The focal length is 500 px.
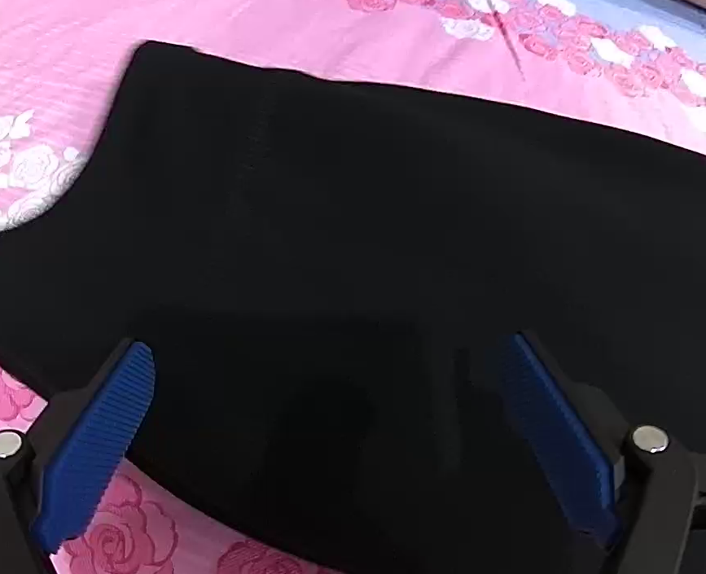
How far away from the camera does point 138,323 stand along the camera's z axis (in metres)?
0.159

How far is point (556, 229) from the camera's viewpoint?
0.654 feet

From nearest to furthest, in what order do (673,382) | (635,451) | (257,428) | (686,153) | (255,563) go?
(635,451) < (255,563) < (257,428) < (673,382) < (686,153)

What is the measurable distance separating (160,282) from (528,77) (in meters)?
0.240

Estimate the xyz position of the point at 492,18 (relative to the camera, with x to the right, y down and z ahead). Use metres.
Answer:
(0.102, -0.186, 0.308)

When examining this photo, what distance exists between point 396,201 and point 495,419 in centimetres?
8.8

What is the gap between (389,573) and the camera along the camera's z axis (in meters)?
0.132

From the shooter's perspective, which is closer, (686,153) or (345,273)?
(345,273)

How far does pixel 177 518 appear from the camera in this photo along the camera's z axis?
0.443 ft

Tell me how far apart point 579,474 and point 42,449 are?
3.70 inches

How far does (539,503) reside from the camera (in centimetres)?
14.9

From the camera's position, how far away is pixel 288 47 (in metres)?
0.260

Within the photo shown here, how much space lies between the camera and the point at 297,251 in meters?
0.173

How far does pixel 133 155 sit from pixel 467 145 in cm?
14.0

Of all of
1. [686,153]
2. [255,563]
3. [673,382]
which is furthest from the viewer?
[686,153]

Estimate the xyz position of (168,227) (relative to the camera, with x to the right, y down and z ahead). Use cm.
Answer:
(-6.7, -2.0, 17.3)

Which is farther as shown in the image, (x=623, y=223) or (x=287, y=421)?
(x=623, y=223)

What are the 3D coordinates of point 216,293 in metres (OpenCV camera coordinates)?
(-0.046, 0.003, 0.164)

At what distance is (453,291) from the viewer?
0.579 ft

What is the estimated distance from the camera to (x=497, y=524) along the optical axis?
0.474ft

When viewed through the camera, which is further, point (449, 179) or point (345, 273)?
point (449, 179)

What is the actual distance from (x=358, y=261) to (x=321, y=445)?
6.4 cm

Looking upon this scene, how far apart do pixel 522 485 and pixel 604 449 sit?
0.084 meters
